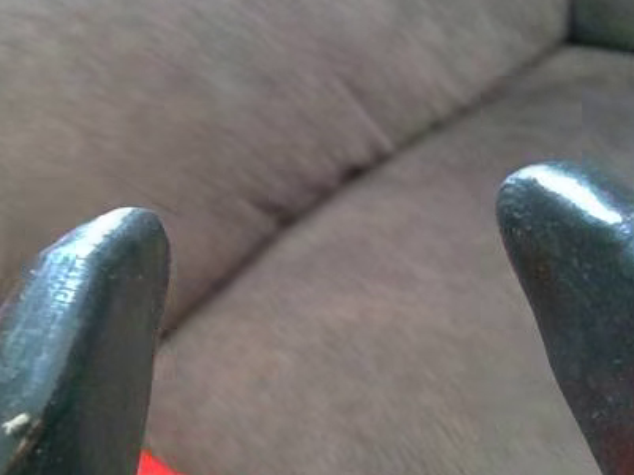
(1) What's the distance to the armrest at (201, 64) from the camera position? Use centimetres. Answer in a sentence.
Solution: The range from the camera to the armrest at (201, 64) is 32.5 cm.
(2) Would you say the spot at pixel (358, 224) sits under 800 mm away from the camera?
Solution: Yes
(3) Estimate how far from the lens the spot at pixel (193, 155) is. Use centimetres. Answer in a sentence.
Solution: Measured from the camera, the spot at pixel (193, 155) is 31.5 cm away.
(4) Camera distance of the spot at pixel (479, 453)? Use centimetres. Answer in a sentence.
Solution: The z-distance from the camera to the spot at pixel (479, 453) is 26.0 cm.
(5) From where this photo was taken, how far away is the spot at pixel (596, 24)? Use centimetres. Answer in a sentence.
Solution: Looking through the camera, the spot at pixel (596, 24) is about 54.9 cm away.
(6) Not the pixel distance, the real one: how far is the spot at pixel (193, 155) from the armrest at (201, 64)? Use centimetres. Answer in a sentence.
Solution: The vector from the spot at pixel (193, 155) to the armrest at (201, 64) has a length of 4.9 cm.
